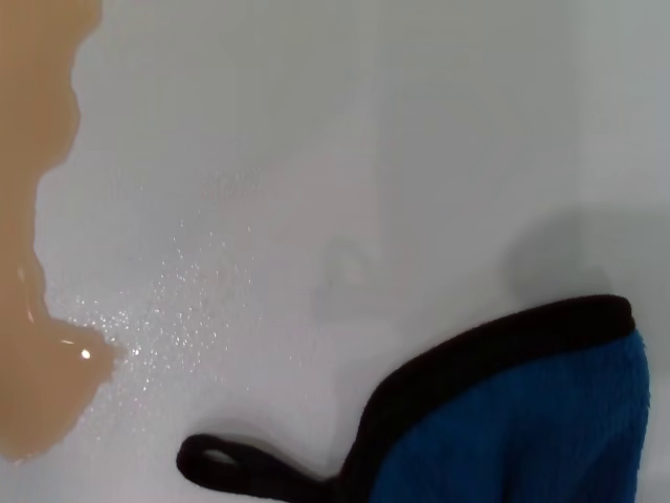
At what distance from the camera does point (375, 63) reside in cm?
20.1

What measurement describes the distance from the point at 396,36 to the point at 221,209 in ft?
0.259

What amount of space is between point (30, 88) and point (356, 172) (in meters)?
0.108

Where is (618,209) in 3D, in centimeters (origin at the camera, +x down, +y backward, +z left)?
(-1.4, -20.8, -9.0)

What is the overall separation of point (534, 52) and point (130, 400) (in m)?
0.179

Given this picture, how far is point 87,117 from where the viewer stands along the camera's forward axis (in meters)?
0.207

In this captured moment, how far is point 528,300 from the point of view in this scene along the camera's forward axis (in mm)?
217

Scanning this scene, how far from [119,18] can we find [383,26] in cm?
8.3

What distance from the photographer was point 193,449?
228 mm

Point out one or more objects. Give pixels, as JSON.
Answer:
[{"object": "rag", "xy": [523, 430]}]

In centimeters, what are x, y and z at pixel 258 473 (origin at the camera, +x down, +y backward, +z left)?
(7.9, -23.0, 3.0)

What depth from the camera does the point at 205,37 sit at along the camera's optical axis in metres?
0.201

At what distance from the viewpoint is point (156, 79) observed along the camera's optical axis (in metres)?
0.204

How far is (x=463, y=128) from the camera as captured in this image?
0.204 m

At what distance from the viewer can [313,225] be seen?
8.30 inches
